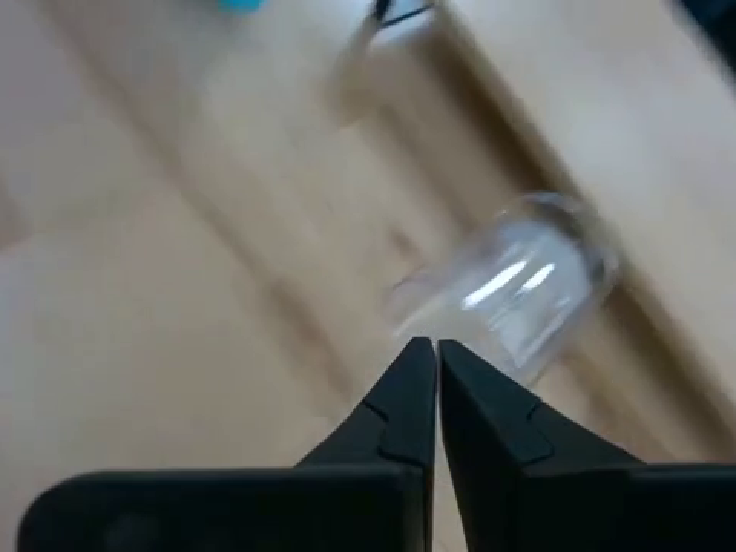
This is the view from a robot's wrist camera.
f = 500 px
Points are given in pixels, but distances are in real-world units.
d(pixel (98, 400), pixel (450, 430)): 14.8 centimeters
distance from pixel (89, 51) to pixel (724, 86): 38.9 centimeters
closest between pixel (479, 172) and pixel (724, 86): pixel (479, 172)
